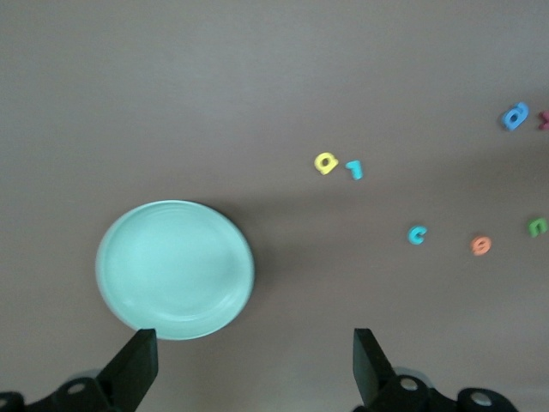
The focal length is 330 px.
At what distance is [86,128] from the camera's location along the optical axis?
40.5 cm

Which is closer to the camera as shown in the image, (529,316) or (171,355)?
(171,355)

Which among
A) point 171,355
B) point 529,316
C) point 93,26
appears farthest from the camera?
point 529,316

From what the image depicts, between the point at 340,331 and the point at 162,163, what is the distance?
0.35 meters

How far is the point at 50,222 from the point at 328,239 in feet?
1.21

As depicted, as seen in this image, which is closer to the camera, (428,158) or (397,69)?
(397,69)

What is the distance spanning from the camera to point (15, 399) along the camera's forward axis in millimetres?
95

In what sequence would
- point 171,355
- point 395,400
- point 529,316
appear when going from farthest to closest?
point 529,316, point 171,355, point 395,400

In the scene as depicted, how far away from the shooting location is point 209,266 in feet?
1.50

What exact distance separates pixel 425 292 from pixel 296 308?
196mm

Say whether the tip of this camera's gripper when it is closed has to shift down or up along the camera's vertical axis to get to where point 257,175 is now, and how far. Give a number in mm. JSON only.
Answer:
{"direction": "up", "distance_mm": 107}

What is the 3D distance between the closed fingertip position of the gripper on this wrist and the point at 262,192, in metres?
0.29

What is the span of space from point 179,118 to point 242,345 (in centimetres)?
33.4

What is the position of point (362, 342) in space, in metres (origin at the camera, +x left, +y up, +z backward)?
(-0.035, -0.054, -0.134)

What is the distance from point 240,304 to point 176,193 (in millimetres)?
170

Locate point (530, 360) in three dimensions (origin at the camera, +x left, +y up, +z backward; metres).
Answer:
(-0.419, -0.250, -0.545)

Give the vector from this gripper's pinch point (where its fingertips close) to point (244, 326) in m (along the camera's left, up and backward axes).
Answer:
(0.038, -0.109, -0.323)

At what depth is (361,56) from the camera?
411 mm

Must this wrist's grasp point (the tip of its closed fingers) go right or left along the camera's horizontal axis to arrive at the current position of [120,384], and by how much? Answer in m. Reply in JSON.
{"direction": "left", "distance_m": 0.045}

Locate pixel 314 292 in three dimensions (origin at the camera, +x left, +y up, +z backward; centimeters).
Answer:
(-5.4, -12.0, -48.3)

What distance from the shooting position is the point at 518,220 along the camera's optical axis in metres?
0.48

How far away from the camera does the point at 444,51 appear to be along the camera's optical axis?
0.42 metres

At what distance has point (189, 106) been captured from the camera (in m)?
0.41

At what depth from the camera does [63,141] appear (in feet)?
1.33

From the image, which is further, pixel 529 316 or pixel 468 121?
pixel 529 316

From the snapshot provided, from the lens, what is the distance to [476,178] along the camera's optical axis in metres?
0.46

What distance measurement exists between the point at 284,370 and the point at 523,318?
38.9 cm
